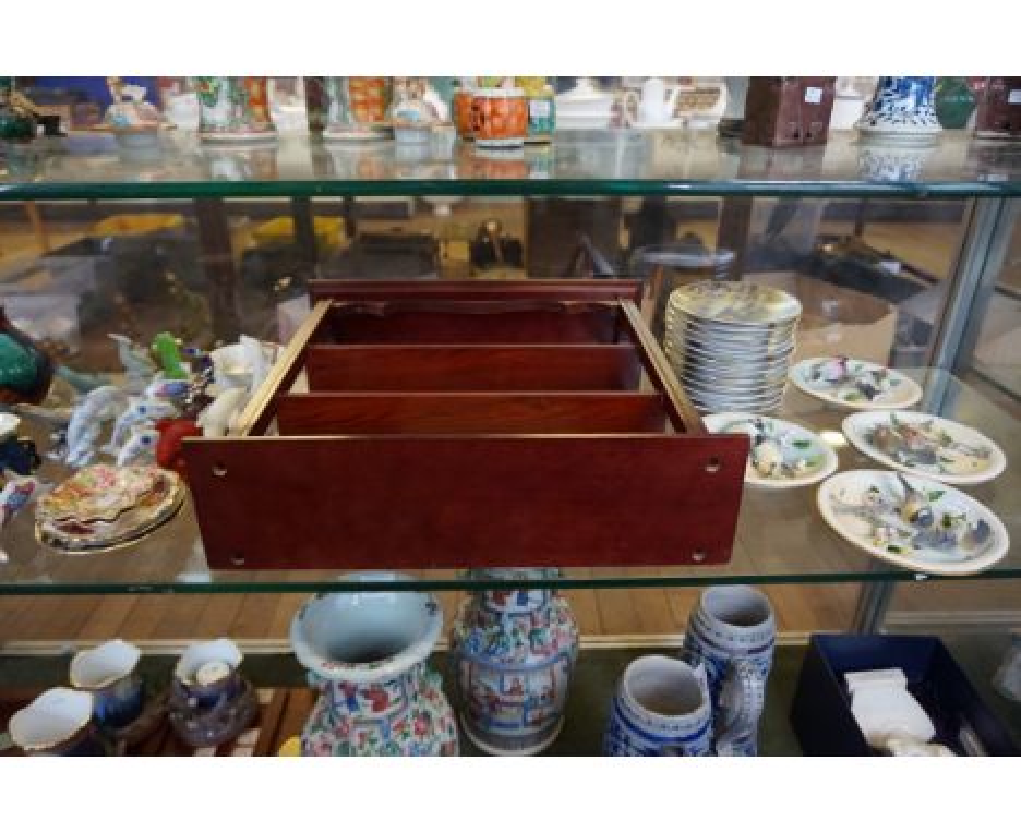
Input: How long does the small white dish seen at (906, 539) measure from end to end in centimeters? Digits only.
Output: 12.0
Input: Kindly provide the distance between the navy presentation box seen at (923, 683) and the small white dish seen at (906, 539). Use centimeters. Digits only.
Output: 30.0
